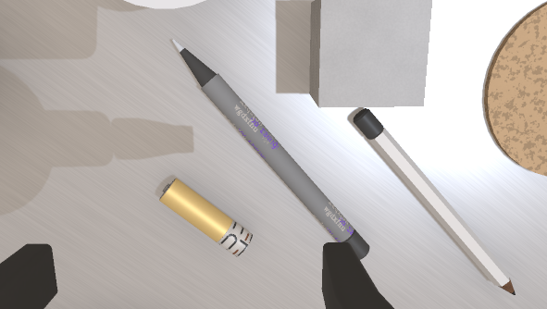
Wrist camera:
Query: Tell me the depth offset from the block near (369, 51) to the battery near (205, 217).
Result: 0.05 metres
Query: Could you tell me how far apart the marker near (273, 153) and point (540, 203) really are?
Result: 0.15 metres
Query: Find the distance between point (159, 176) and the camera.
Result: 0.24 metres
Query: What is the direct line distance between point (159, 176) and the battery near (205, 217)?
Result: 0.03 metres
